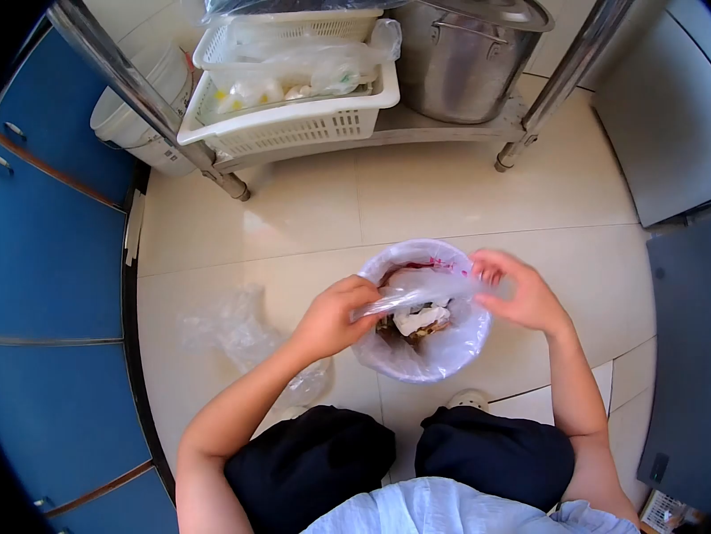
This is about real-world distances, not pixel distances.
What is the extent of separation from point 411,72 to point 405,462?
2.760 ft

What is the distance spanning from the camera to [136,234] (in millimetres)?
666

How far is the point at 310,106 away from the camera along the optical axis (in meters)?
0.324

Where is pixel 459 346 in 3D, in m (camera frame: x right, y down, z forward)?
(0.158, 0.122, 0.384)

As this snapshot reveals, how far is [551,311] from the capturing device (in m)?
0.253

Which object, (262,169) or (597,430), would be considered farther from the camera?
(262,169)

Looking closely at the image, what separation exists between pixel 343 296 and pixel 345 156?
461 millimetres

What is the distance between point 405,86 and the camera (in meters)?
0.440

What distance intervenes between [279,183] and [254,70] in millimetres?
389

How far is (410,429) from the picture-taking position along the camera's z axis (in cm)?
53.8

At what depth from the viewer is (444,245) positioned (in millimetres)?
394

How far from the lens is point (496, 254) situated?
0.278 m

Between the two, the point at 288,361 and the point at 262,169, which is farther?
the point at 262,169

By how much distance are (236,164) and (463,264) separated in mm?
468

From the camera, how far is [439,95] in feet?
1.375

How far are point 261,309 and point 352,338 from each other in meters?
0.370

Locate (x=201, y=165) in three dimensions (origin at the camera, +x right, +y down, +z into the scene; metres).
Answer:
(-0.319, -0.204, 0.466)

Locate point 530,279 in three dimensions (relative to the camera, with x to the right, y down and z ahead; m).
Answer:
(0.196, 0.014, 0.262)

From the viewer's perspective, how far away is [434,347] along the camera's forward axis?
1.373 ft

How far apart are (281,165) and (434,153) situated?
0.404m
